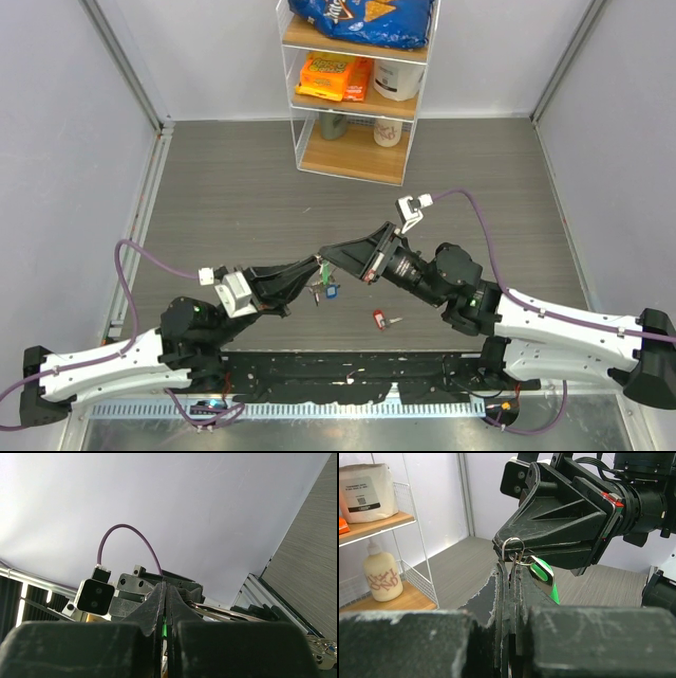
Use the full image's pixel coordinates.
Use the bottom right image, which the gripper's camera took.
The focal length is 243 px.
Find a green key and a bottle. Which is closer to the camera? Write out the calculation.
Green key: pixel (544, 574), depth ≈ 15.1 cm
Bottle: pixel (381, 571), depth ≈ 60.8 cm
Compare the depths: 15.1 < 60.8
Closer to the camera: green key
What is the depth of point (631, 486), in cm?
24.3
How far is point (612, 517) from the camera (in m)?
0.168
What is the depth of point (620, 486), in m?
0.232
